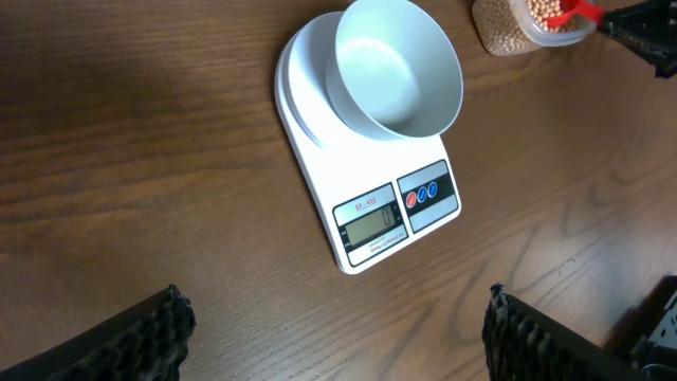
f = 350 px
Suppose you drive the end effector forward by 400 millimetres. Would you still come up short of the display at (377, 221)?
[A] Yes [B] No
B
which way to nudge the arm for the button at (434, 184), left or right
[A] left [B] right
B
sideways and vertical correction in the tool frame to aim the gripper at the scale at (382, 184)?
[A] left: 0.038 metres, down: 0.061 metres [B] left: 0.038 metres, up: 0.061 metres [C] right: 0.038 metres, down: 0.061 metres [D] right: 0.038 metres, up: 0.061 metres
C
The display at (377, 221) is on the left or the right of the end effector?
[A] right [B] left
A
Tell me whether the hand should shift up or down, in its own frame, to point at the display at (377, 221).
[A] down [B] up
A
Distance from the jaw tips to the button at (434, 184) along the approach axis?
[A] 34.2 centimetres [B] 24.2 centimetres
B
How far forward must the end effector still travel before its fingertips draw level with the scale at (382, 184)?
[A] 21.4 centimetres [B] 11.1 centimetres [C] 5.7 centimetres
A
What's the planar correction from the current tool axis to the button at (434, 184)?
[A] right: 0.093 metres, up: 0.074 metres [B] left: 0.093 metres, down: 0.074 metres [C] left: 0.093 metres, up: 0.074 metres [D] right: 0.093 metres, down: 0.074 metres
D
